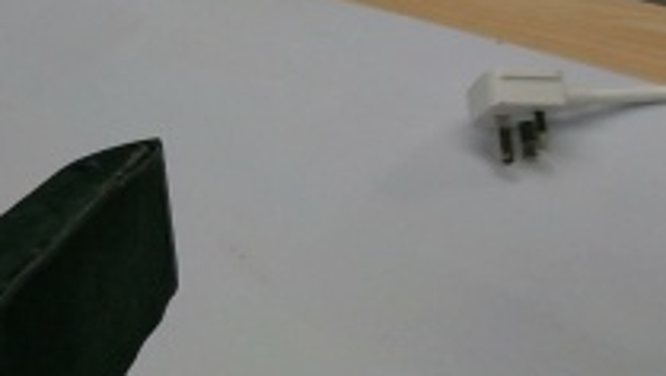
Camera-to-white plug located at <514, 106> range? Give it in inches.
10.9
How far does the camera sit from the surface at <473, 71>? Give it in inches.
13.5
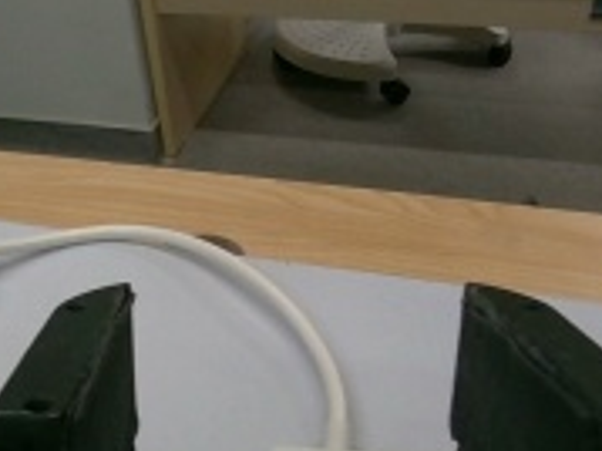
Camera-to-surface at <445, 210> range? Give it in inches.
15.9
How far does the camera sit from the surface at <583, 159>? Give it in inches.
60.7
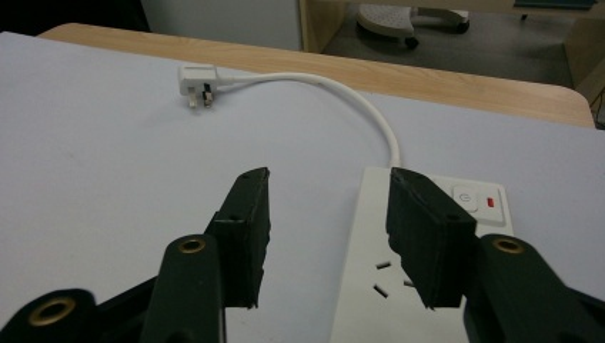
Camera-to-surface at <410, 62> range? Give it in inches.
58.4
How far does the camera sit from the power strip located at <401, 307>? Give it in inches.
5.6
